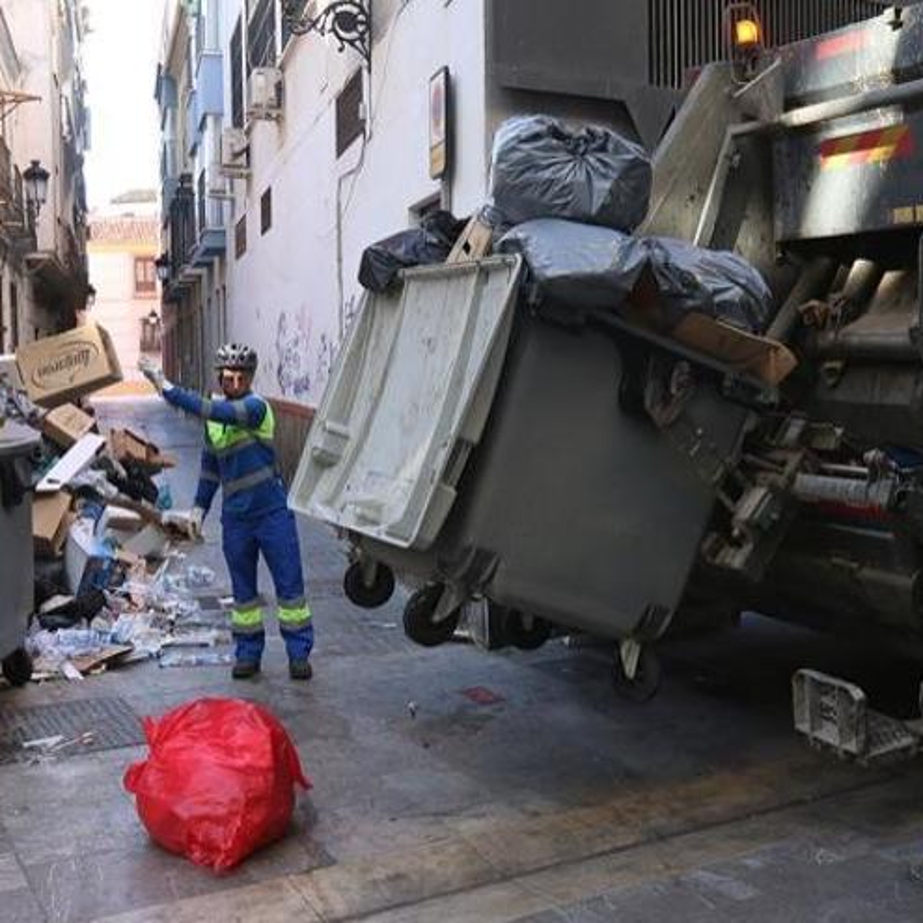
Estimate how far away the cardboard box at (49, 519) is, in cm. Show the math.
Endpoints: (52, 492), (52, 557)
Actual size ≈ 36.4 cm
Apparent size = 557 - 492 = 65 px
Focal length ≈ 1220 px
Distance from the camera = focal length * actual size / apparent size = 1220 * 36.4 / 65 = 683.2 cm
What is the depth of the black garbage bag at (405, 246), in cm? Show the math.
Endpoints: (358, 281), (467, 221)
Actual size ≈ 41.8 cm
Apparent size = sqrt((467 - 358)^2 + (281 - 221)^2) = 124 px
Distance from the camera = focal length * actual size / apparent size = 1220 * 41.8 / 124 = 411.3 cm
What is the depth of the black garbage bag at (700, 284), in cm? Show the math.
Endpoints: (646, 258), (774, 305)
Actual size ≈ 38.8 cm
Apparent size = sqrt((774 - 646)^2 + (305 - 258)^2) = 136 px
Distance from the camera = focal length * actual size / apparent size = 1220 * 38.8 / 136 = 348.1 cm
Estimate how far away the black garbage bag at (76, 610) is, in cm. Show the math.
Endpoints: (37, 615), (106, 603)
Actual size ≈ 36.7 cm
Apparent size = sqrt((106 - 37)^2 + (615 - 603)^2) = 70 px
Distance from the camera = focal length * actual size / apparent size = 1220 * 36.7 / 70 = 639.6 cm
